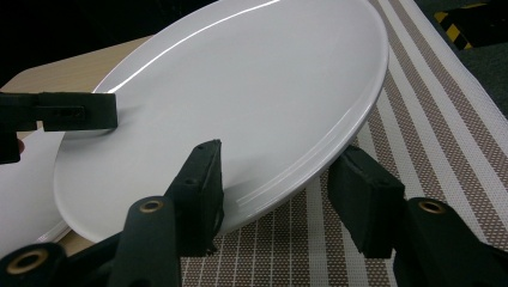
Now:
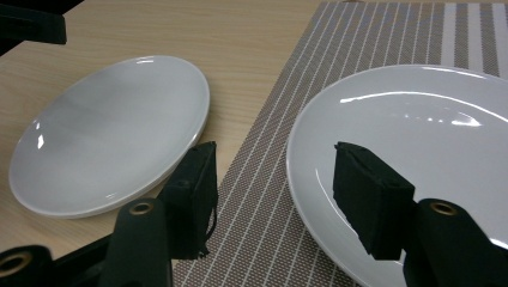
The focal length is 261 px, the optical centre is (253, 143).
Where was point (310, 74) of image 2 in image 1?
hidden
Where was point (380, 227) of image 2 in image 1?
on the gripper
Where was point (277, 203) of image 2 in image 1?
hidden
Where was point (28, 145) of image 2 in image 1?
out of view
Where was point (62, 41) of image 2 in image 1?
moved
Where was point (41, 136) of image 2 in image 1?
out of view
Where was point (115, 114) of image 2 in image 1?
[42, 176]
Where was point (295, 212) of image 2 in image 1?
hidden
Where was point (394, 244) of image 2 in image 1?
on the gripper
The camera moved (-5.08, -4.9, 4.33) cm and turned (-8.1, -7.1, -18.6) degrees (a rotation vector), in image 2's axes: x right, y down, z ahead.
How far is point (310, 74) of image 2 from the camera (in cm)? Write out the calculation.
Match in image 1: hidden, so can't triangulate
Depth by eye ≈ 28.1 cm
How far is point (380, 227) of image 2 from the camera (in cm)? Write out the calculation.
Match in image 1: it moves with the camera, so can't triangulate
Depth by eye ≈ 7.2 cm
